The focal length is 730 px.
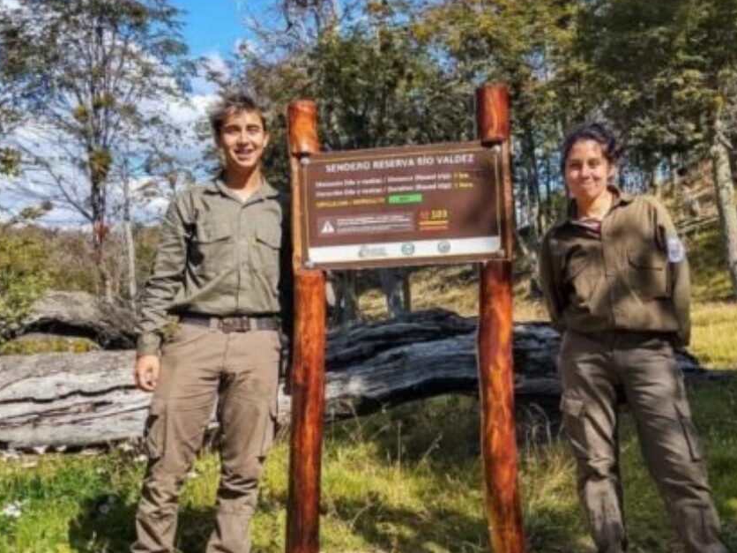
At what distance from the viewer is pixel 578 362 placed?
3.56 m

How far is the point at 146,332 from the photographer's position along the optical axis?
3.65m

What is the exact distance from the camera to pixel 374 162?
3999 millimetres

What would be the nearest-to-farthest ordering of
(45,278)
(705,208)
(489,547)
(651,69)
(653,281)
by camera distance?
1. (653,281)
2. (489,547)
3. (45,278)
4. (651,69)
5. (705,208)

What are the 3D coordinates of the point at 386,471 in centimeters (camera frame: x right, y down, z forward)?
(14, 150, 561)

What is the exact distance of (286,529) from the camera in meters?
4.10

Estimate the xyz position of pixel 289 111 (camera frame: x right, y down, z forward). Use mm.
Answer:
(-437, -918, 4152)

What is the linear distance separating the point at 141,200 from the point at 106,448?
640 inches

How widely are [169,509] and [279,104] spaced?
19.1 meters

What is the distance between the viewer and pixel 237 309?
370cm

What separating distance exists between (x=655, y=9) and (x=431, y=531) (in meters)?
14.1

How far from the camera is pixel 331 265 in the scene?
399cm

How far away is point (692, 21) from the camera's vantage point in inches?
589

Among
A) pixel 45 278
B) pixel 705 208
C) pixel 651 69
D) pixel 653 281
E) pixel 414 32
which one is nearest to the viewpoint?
pixel 653 281

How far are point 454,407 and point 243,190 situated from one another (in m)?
4.58

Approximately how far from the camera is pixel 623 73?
16.5 metres

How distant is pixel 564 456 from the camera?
570 centimetres

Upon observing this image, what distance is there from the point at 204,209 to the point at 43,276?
7358 millimetres

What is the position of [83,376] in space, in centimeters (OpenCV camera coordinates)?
(-233, 82, 614)

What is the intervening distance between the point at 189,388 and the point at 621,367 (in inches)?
81.9

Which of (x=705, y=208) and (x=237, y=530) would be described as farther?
(x=705, y=208)

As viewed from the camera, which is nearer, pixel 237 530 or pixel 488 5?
pixel 237 530

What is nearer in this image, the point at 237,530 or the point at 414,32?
the point at 237,530
